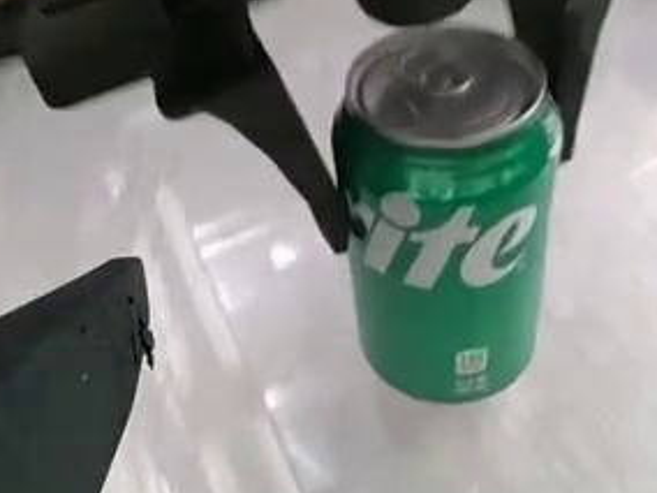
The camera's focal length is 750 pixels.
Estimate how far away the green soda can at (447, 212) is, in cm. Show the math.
True size: about 6.0 cm
Opposite edges: (342, 200), (549, 225)
Size in the image = sqrt((549 - 342)^2 + (225 - 200)^2) = 209 px
Depth = focal length * true size / size in the image = 750 * 6.0 / 209 = 21.5 cm
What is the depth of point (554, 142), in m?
0.202
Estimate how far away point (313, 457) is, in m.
0.280
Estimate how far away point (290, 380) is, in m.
0.306
